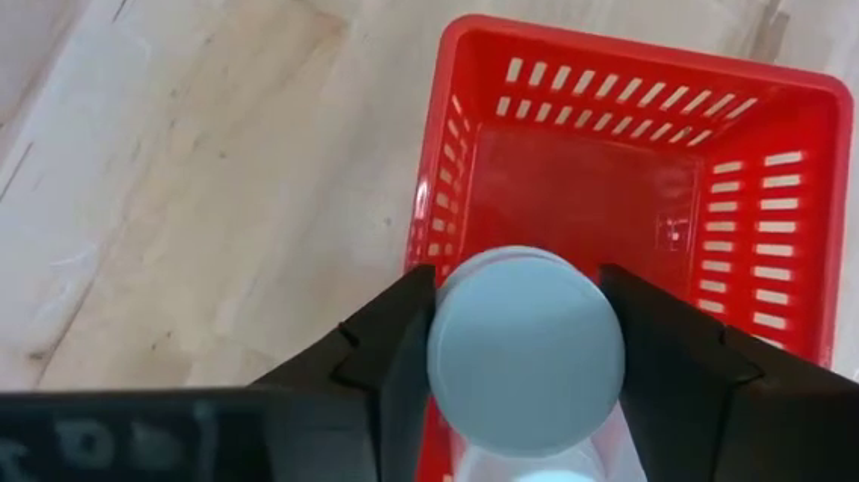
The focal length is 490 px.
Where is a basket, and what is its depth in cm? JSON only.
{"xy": [640, 156], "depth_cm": 18.6}
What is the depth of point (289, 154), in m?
0.185
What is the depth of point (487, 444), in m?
0.087
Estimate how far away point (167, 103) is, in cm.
18.4
